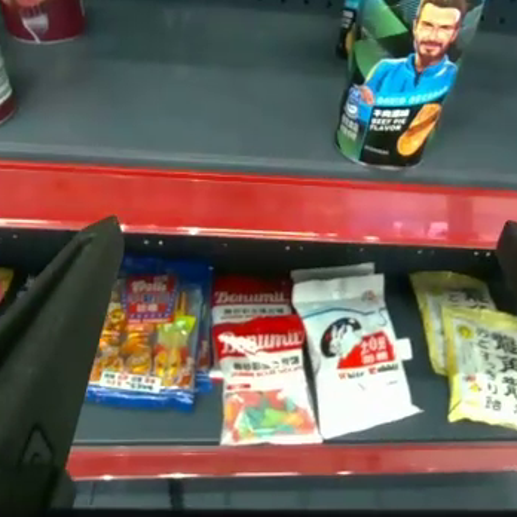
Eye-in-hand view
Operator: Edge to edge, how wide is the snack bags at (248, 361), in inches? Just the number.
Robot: 4.1
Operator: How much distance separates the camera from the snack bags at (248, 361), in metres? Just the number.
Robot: 0.632
